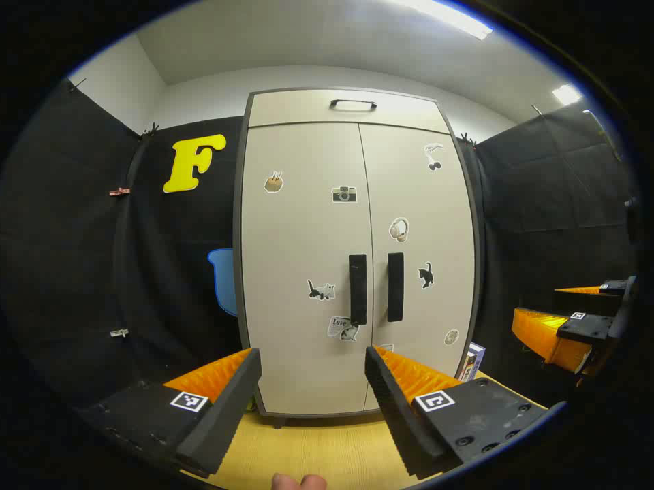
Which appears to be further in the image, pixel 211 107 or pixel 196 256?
pixel 211 107

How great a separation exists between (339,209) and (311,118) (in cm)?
26.6

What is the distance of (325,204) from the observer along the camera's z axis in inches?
16.40

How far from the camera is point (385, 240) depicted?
16.43 inches

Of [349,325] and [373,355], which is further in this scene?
[349,325]

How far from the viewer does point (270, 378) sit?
0.388 meters

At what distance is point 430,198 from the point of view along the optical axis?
1.405ft

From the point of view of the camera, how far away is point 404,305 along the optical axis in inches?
16.14

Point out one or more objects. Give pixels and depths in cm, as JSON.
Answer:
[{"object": "shoe cabinet", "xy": [312, 272], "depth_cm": 40.7}]

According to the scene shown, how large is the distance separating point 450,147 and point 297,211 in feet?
1.424

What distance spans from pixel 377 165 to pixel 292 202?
20.3 cm

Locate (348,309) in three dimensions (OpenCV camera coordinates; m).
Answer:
(0.043, 0.144, 0.407)

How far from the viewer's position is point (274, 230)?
16.01 inches

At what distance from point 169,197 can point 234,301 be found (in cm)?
58.4

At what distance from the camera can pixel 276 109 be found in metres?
0.428

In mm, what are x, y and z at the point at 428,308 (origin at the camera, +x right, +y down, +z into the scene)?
(218, 152, 412)

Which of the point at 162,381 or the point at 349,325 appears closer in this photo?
the point at 349,325

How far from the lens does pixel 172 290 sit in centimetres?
72.6
